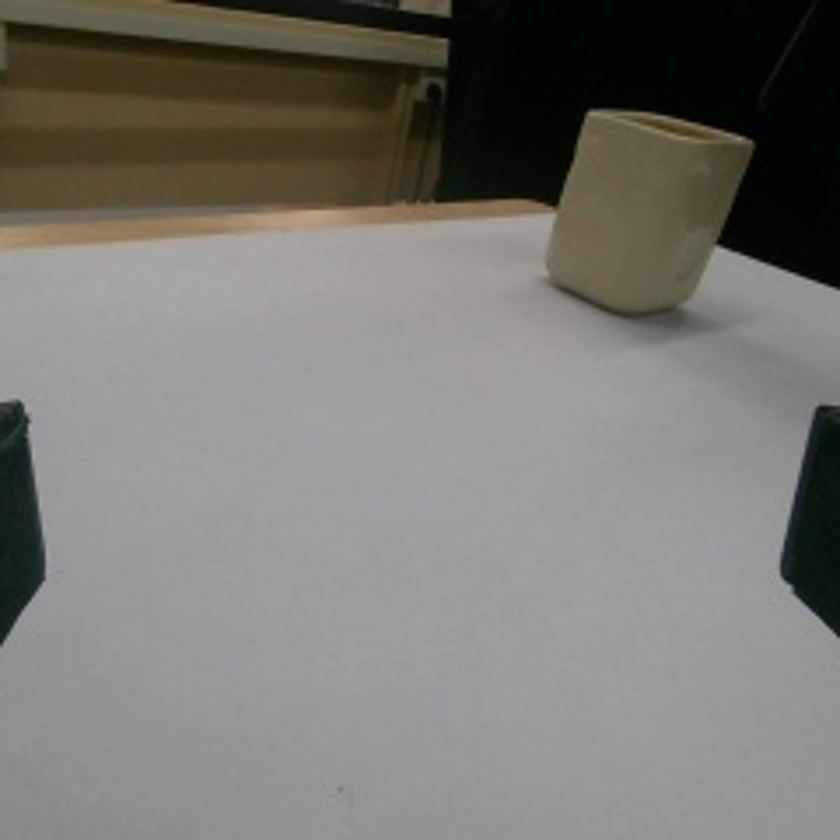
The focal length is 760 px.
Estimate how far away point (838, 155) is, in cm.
85.0
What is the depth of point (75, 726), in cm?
17.4
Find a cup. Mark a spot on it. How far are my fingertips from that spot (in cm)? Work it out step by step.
Where the fingertips would meet: at (397, 470), depth ≈ 11.4 cm
Cup: at (656, 180), depth ≈ 43.2 cm
Ahead = object depth - fingertip depth = 43.2 - 11.4 = 31.8 cm
Right of the fingertips ≈ 17.5 cm
Down from the fingertips ≈ -14.5 cm
Total distance = √(ahead² + right² + down²) = √(31.8² + 17.5² + (-14.5)²) = 39.1 cm
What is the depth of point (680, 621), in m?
0.24
